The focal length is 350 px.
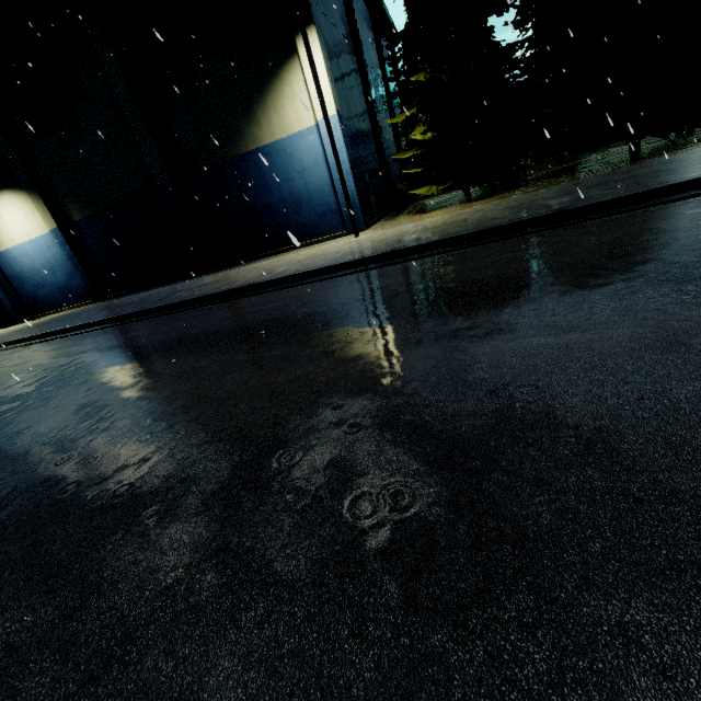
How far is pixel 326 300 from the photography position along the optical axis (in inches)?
291

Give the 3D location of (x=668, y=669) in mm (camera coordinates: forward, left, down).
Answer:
(1239, -1125, 1129)

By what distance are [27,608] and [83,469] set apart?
5.54 ft

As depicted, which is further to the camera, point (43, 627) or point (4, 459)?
point (4, 459)

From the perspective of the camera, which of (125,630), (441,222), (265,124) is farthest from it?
(265,124)

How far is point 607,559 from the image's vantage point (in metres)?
1.60

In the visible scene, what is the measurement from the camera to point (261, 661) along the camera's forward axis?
1622 millimetres

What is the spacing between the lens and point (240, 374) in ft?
16.3

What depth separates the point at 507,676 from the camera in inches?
52.8

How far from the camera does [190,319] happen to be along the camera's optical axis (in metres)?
9.79

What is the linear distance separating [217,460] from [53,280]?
31514 millimetres

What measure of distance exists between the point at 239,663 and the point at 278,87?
20425mm

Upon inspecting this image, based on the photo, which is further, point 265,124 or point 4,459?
point 265,124

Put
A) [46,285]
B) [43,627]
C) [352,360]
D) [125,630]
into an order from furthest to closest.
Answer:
[46,285], [352,360], [43,627], [125,630]

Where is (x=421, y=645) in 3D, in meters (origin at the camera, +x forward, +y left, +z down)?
(1.50, -0.30, 1.27)

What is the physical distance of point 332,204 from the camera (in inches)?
716

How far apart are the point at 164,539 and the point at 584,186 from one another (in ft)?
40.5

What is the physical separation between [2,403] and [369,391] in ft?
26.7

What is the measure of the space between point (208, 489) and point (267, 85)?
1947cm

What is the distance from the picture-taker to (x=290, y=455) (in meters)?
2.96

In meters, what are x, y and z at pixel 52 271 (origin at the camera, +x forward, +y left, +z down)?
(25.58, 21.78, -5.80)

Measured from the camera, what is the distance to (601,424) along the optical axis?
7.63 feet

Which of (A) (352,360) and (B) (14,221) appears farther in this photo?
(B) (14,221)
